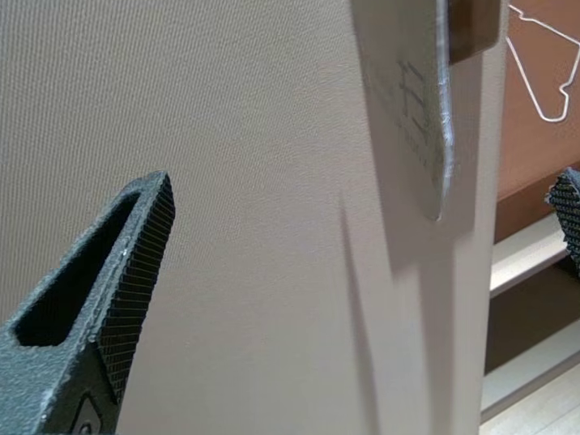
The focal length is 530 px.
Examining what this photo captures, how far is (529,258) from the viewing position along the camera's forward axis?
2.250ft

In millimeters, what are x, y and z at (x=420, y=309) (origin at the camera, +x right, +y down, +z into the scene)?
(106, 75, 432)

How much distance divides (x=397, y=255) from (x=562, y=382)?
2.603ft

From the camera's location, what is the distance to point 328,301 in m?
0.369

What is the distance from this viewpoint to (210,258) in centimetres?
29.8

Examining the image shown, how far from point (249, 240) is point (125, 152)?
92 millimetres

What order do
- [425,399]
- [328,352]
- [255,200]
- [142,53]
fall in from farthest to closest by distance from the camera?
[425,399] > [328,352] > [255,200] > [142,53]

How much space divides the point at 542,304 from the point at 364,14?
0.941 meters

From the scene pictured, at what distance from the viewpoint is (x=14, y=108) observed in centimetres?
20.9

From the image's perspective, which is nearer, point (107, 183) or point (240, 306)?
point (107, 183)

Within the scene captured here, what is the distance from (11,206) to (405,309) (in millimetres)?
295

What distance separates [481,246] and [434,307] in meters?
0.065

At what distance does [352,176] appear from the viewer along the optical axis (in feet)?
1.030

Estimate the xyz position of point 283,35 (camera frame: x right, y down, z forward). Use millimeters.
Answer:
(-4, -85, 243)

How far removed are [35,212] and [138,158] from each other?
5.0 cm

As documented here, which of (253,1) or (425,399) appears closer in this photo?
(253,1)

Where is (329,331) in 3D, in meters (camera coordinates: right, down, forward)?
(0.027, 0.084, 0.388)

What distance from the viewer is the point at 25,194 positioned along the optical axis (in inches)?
9.06

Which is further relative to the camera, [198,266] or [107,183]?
[198,266]

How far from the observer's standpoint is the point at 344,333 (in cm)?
39.9

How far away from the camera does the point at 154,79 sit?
0.747 ft

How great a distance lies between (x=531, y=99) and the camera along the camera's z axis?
0.766 m

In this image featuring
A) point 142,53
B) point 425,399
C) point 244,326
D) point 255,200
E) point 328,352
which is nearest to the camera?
point 142,53
